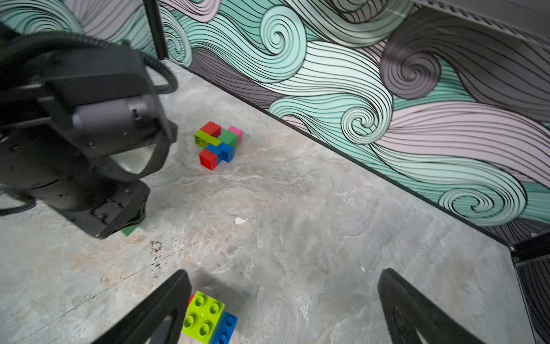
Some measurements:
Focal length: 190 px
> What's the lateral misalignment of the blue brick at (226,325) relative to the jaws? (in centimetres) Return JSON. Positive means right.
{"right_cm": -6.5}
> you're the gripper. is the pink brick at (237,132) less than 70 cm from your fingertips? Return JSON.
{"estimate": true}
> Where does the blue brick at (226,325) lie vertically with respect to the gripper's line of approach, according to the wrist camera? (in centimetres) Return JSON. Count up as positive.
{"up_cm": -16.7}
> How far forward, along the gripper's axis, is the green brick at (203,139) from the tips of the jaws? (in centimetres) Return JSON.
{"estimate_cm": 36.8}
